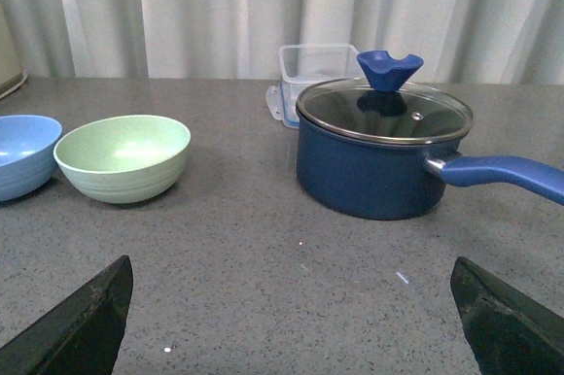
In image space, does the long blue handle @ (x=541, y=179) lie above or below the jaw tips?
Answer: above
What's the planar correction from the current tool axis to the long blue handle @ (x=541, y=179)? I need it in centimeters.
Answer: right 18.5 / down 5.9
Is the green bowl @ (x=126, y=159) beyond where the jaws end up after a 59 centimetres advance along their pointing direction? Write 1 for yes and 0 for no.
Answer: 0
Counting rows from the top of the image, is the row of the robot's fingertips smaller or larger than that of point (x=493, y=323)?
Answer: smaller
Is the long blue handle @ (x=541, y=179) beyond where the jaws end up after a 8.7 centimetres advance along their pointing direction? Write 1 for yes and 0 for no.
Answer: 1
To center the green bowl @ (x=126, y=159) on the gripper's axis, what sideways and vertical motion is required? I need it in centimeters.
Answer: left 15.5 / down 13.5
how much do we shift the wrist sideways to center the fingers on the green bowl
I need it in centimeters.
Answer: left 15.5
